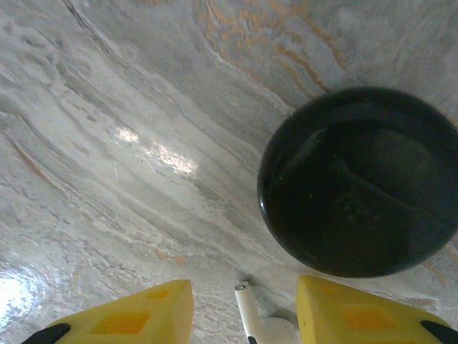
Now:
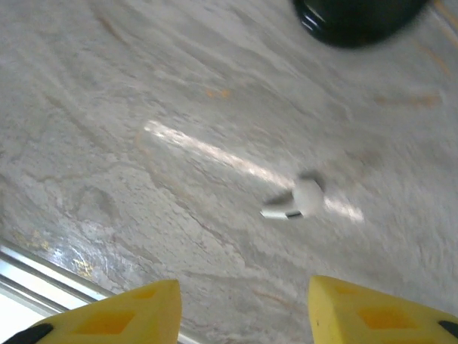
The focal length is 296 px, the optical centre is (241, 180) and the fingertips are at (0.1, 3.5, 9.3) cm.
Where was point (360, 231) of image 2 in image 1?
out of view
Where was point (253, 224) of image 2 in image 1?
out of view
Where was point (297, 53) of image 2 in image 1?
[264, 232]
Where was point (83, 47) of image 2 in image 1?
[2, 181]
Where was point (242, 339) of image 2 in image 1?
out of view
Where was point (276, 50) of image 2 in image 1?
[242, 227]
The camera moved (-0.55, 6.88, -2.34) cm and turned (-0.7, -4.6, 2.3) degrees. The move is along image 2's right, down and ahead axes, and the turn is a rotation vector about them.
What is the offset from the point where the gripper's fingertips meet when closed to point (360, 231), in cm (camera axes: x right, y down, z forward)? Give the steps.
Match in image 1: out of view, so can't triangulate
Depth by eye ≈ 14.6 cm
Right of the camera = (x − centre x) × depth ÷ focal length = (360 − 241) × 14.6 ÷ 296 = 5.9 cm
Down from the camera = (y − centre y) × depth ÷ focal length = (231 − 180) × 14.6 ÷ 296 = 2.5 cm
Offset = (right, down, depth) − fingertips = (5.9, 2.5, 14.6) − (0.1, 3.5, 9.3) = (5.8, -1.0, 5.3) cm
Between the fingers? no
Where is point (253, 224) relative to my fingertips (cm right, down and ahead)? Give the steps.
Match in image 1: out of view, so can't triangulate
Depth by eye ≈ 16.2 cm
Right of the camera = (x − centre x) × depth ÷ focal length = (253 − 241) × 16.2 ÷ 296 = 0.7 cm
Down from the camera = (y − centre y) × depth ÷ focal length = (224 − 180) × 16.2 ÷ 296 = 2.4 cm
Offset = (right, down, depth) − fingertips = (0.7, 2.4, 16.2) − (0.1, 3.5, 9.3) = (0.6, -1.1, 6.9) cm
Between the fingers? no
